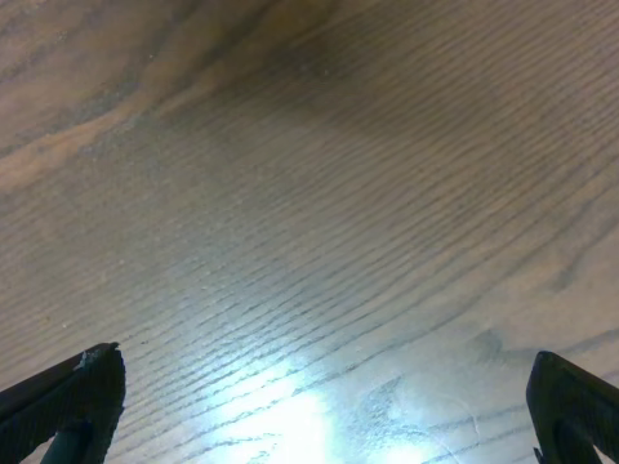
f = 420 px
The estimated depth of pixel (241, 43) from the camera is 0.206 m.
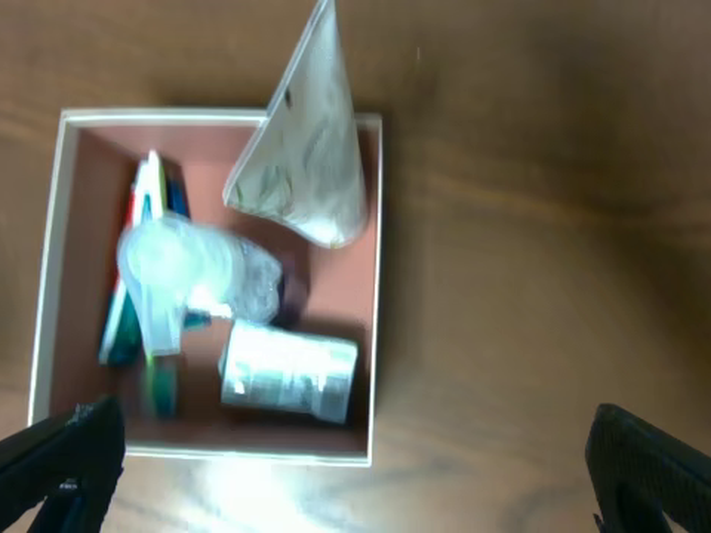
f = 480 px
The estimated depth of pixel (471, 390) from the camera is 0.343 m.
